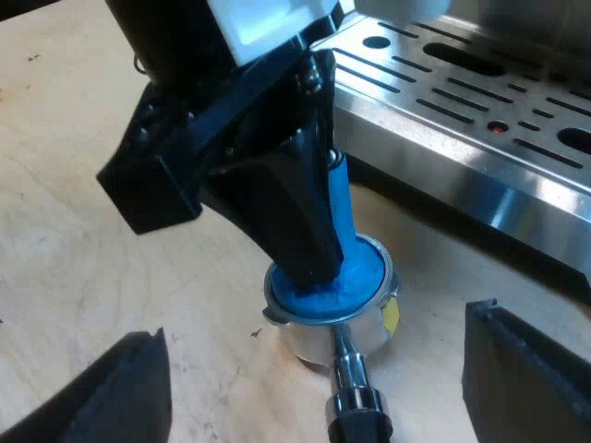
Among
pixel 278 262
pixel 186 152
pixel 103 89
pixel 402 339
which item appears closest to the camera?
pixel 186 152

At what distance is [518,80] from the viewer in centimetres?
33.6

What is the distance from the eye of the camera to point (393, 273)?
0.25 metres

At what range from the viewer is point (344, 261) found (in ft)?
0.78

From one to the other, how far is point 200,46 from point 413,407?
0.572 feet

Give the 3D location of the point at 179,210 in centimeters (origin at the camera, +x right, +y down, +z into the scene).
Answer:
(-3.2, -0.5, 14.5)

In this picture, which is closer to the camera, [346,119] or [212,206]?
[212,206]

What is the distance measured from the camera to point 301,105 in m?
0.19

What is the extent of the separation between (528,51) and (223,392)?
0.914 ft

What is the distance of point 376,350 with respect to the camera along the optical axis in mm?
256

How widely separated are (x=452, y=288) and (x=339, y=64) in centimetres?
15.9

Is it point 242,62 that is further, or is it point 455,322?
point 455,322

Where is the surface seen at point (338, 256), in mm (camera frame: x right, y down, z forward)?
(14, 10, 225)

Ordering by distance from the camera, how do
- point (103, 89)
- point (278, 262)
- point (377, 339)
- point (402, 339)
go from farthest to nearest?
point (103, 89) > point (402, 339) > point (377, 339) > point (278, 262)

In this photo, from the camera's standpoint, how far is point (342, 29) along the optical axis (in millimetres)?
394

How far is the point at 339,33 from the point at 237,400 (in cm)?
25.7

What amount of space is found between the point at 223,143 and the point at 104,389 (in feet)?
0.33

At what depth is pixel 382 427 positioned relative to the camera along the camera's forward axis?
218 millimetres

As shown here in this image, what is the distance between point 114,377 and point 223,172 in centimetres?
10.9

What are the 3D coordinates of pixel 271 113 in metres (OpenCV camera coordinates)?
(-0.011, -0.039, 0.187)

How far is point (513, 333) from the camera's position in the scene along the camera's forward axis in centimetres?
9.2

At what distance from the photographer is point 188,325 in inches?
11.33

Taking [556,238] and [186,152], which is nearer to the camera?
[186,152]
